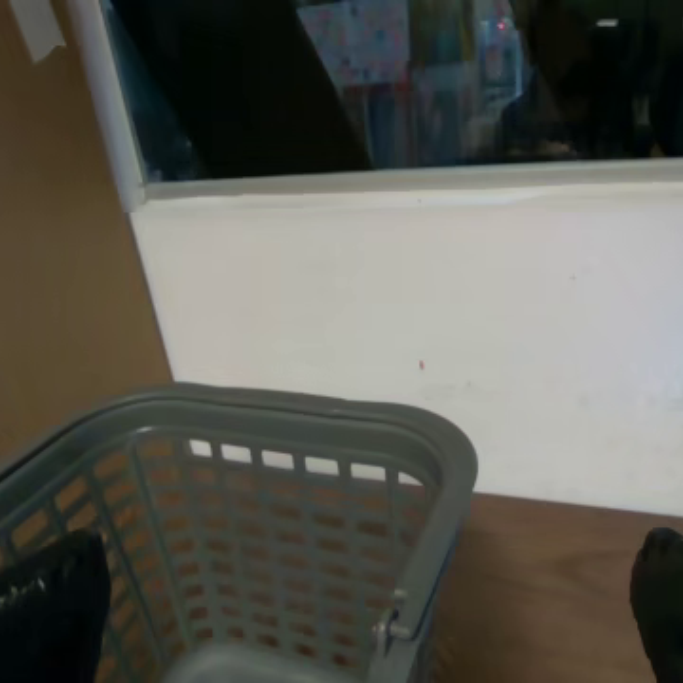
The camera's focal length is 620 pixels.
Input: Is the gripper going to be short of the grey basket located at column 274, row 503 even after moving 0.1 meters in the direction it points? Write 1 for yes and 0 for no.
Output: 1
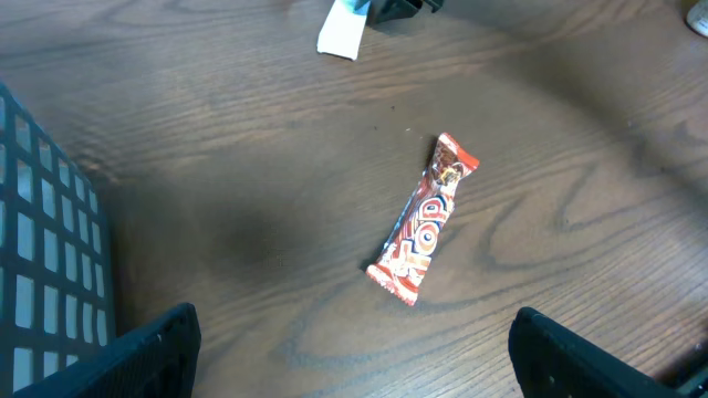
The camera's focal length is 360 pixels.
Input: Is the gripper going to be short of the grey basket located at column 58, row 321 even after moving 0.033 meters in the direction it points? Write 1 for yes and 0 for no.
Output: 1
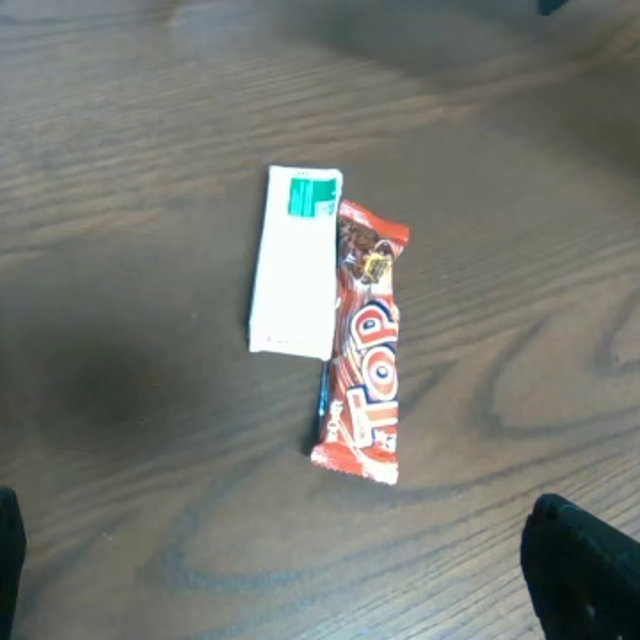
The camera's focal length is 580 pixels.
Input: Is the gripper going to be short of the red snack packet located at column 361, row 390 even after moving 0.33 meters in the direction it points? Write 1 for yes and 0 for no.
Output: 0
